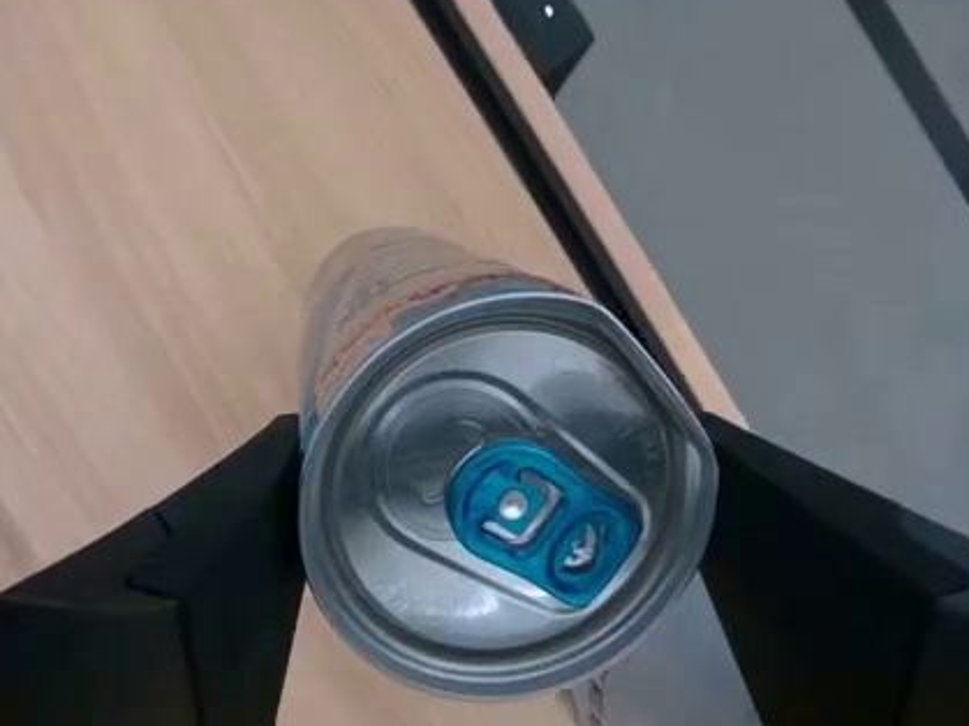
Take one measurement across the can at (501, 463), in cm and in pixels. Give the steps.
True span ≈ 5.0 cm
Endpoints: (304, 461), (714, 467)
Span in pixels = √((714 − 304)² + (467 − 461)²) = 410 px
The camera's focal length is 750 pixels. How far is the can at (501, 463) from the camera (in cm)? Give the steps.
Depth = focal length × true span ÷ span in pixels = 750 × 5.0 ÷ 410 = 9.1 cm
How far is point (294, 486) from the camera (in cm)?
8.8
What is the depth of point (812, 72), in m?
1.328
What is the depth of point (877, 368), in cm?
131.4
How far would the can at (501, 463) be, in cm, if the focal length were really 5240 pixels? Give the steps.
Depth = focal length × true span ÷ span in pixels = 5240 × 5.0 ÷ 410 = 63.9 cm
